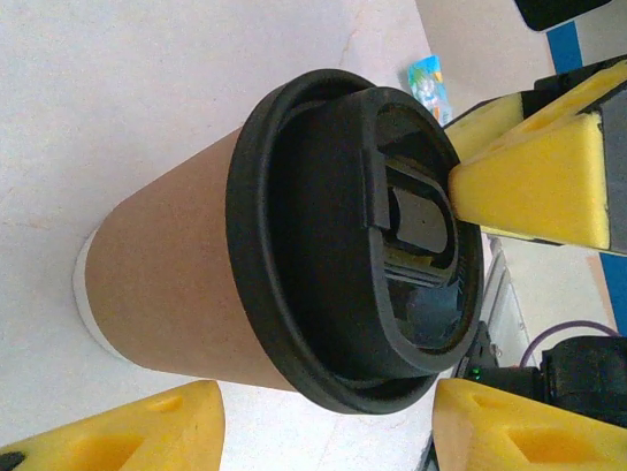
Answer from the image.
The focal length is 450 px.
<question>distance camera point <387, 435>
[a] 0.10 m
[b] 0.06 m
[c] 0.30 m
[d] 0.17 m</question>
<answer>c</answer>
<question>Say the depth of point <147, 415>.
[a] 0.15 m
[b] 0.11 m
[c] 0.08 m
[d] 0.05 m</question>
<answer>c</answer>
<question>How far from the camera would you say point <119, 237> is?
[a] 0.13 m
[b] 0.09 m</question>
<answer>a</answer>
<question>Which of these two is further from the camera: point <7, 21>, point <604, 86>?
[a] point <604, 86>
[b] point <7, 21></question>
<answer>b</answer>
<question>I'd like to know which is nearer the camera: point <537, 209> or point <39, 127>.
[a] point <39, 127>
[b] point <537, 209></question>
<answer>b</answer>
